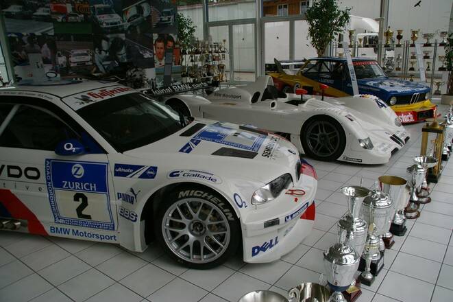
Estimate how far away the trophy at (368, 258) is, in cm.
228.9
